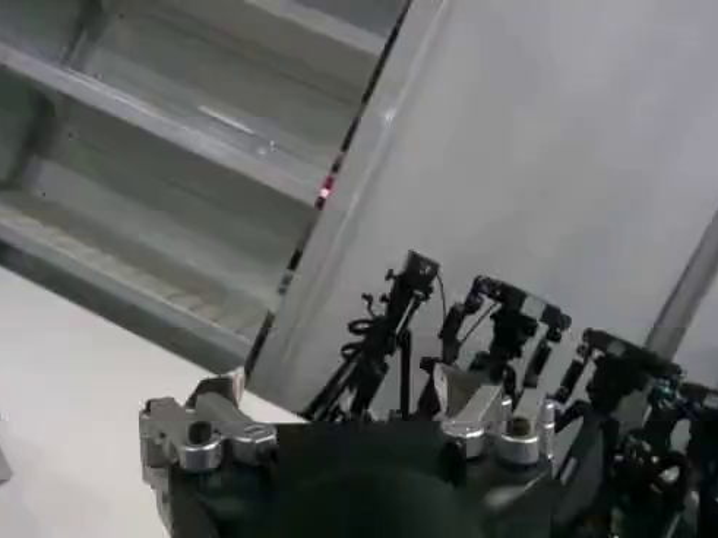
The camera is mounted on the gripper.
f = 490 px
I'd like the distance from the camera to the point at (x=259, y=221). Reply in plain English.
It's roughly 1.39 m from the lens.
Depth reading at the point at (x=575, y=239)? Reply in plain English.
The point at (x=575, y=239) sits about 1.55 m away.
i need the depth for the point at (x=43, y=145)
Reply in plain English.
Looks like 1.40 m.
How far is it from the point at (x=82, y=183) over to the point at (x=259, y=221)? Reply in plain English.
They're about 0.55 m apart.
